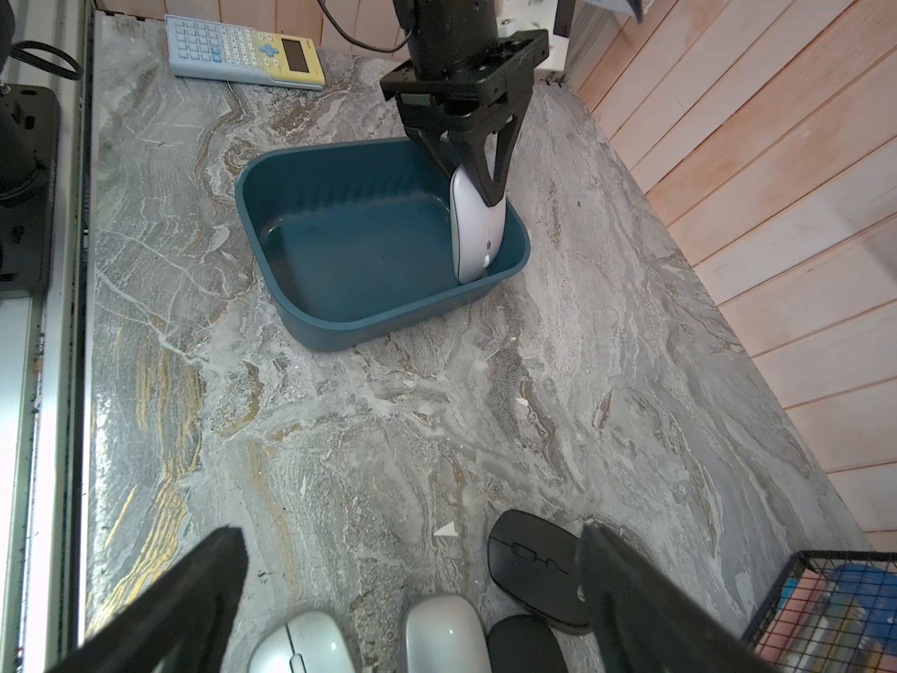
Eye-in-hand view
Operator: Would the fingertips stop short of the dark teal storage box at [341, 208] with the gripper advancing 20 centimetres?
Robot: yes
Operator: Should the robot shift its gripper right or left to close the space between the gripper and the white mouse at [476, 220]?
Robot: right
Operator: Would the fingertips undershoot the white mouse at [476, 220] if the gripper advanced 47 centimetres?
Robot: no
